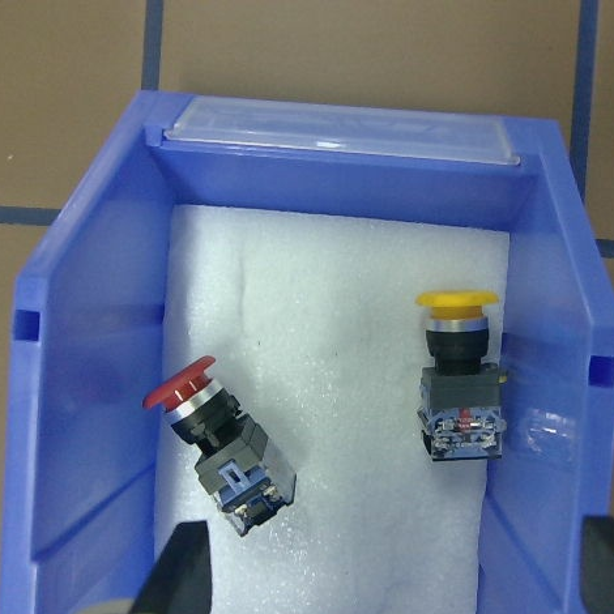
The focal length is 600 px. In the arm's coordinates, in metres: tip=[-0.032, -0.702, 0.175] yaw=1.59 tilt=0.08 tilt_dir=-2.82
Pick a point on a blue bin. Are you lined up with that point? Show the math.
Blue bin: pixel (436, 169)
Going straight down, the gripper lands at: (375, 421)
Error right in the image ~ 0.027 m
Error up in the image ~ 0.118 m
Image right, in the arm's axes = (cos(yaw), sin(yaw)) = (cos(1.59), sin(1.59)) = (-0.019, 1.000)
Image up, in the arm's axes = (-sin(yaw), cos(yaw)) = (-1.000, -0.019)
Move = error right * image right + error up * image up = 0.027 * (-0.019, 1.000) + 0.118 * (-1.000, -0.019) = (-0.119, 0.025) m
New position = tip + move = (-0.032, -0.702) + (-0.119, 0.025) = (-0.151, -0.677) m
Length of the move = sqrt((-0.119)**2 + 0.025**2) = 0.122 m
Lined up (within 0.02 m)? 0.122 >= 0.02, so no
